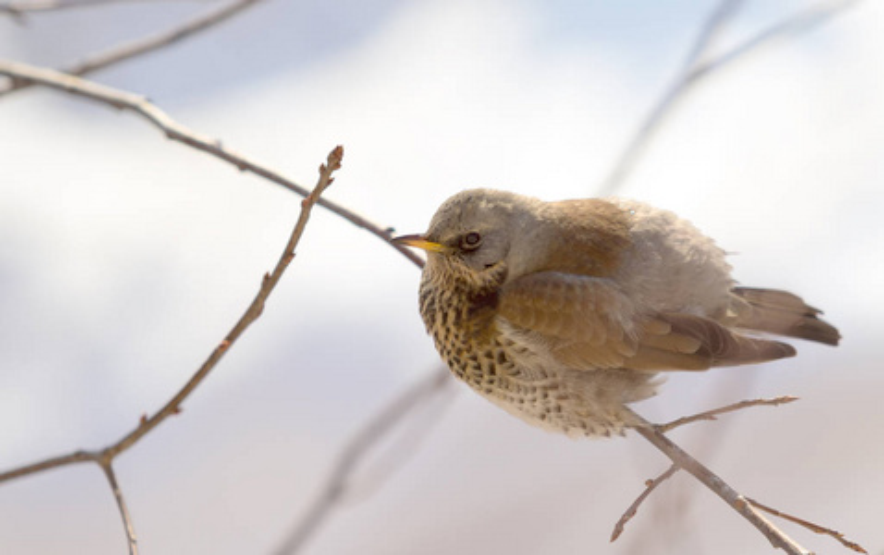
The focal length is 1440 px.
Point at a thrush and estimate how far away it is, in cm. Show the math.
Location: (589, 304)
Edge pixels: (422, 285), (836, 333)
Apparent size = √((836 - 422)² + (333 - 285)²) = 417 px
Real size ≈ 20.7 cm
Depth = focal length × real size / apparent size = 1440 × 20.7 / 417 = 71.5 cm
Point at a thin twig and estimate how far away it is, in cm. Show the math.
Location: (725, 409)
Edge pixels: (657, 426), (798, 398)
Apparent size = √((798 - 657)² + (426 - 398)²) = 144 px
Real size ≈ 6.3 cm
Depth = focal length × real size / apparent size = 1440 × 6.3 / 144 = 63.0 cm
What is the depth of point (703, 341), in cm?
68.5
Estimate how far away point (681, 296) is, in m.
0.719
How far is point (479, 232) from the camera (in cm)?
72.7
